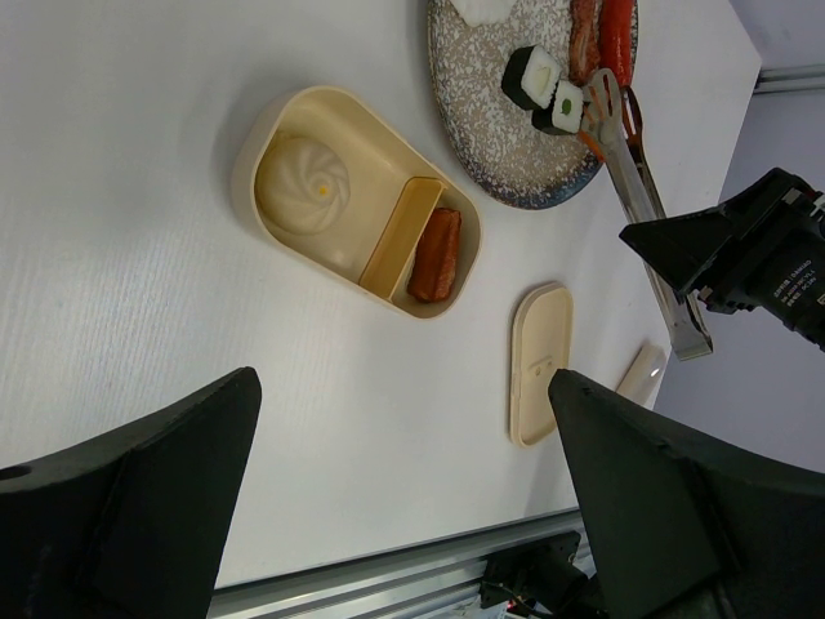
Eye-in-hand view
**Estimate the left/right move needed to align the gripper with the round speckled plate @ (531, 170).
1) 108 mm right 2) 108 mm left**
1) 108 mm right

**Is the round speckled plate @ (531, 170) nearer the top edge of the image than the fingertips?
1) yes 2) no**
1) yes

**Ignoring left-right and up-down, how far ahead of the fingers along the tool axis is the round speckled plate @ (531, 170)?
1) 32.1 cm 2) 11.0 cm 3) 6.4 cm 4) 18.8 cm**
1) 32.1 cm

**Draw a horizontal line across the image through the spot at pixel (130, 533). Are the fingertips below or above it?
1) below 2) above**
2) above

